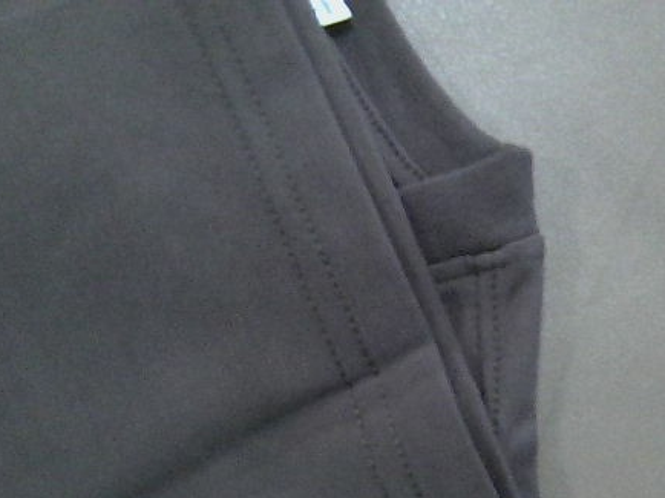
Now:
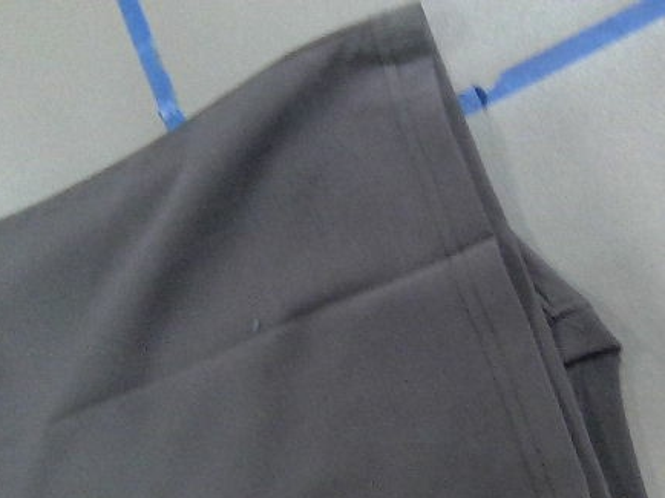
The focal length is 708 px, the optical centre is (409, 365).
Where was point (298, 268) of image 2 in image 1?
out of view
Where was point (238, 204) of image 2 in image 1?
out of view
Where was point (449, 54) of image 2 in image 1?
out of view
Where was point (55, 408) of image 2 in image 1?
out of view
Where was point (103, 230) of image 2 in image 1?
out of view
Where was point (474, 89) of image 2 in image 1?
out of view
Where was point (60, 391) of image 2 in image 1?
out of view
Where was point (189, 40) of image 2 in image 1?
out of view
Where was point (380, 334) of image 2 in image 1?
out of view
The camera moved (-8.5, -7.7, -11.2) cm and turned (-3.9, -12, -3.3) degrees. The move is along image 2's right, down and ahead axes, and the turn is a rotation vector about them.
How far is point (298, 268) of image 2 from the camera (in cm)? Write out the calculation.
Match in image 1: out of view, so can't triangulate
Depth by eye ≈ 30.3 cm
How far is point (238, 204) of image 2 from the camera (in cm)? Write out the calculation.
Match in image 1: out of view, so can't triangulate
Depth by eye ≈ 31.0 cm
